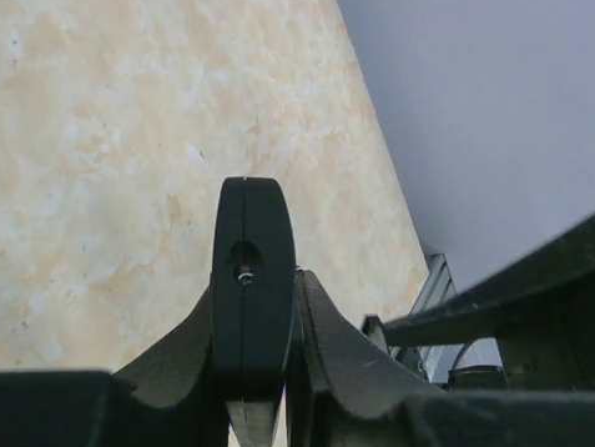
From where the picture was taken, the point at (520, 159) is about 0.735 m away.
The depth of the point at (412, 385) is 0.085 m.
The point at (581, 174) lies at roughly 0.711 m from the camera.
